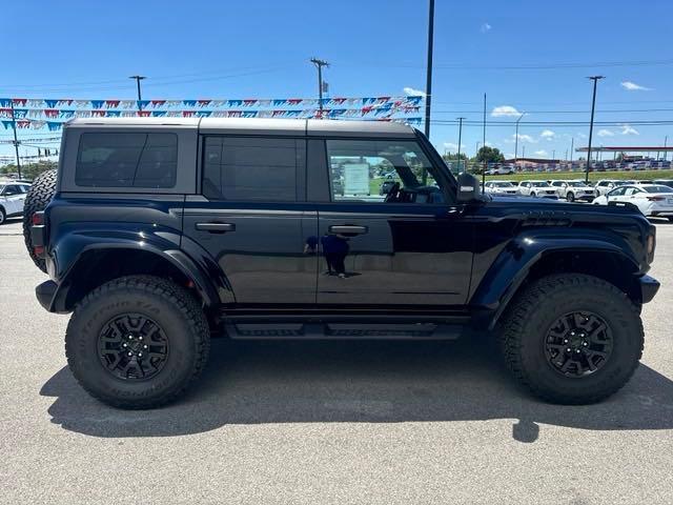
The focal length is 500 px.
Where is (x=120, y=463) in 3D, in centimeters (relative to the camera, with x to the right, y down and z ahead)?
(-119, 116, 276)

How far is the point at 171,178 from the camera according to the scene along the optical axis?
11.2 ft

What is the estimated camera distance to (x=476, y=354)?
4.48 meters

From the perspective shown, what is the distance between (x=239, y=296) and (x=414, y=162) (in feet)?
5.13

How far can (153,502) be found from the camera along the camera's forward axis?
2.43 m

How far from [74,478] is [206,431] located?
0.75 metres

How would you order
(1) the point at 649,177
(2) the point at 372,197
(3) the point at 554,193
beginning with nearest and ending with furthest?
(2) the point at 372,197 → (3) the point at 554,193 → (1) the point at 649,177

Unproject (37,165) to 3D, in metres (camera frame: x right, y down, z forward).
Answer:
(-47.63, -13.81, 79.50)

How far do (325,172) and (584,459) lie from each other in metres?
2.36

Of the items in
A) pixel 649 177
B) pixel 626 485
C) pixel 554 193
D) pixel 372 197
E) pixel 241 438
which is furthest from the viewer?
pixel 649 177

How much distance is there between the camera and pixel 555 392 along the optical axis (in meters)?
3.43

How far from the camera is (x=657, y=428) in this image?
3139 mm

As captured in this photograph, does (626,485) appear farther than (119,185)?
No

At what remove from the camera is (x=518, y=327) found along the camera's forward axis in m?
3.42

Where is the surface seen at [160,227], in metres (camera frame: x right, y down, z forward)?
(-1.17, -0.16, 3.32)

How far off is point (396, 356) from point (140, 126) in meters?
2.76

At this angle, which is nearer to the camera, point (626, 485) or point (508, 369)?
point (626, 485)

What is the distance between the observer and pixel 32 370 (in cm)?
403

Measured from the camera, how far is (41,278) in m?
7.72

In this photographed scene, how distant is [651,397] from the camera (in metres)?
3.59

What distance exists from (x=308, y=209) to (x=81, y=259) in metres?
1.52

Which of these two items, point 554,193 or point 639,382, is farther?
point 554,193

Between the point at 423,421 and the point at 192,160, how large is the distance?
2325 mm
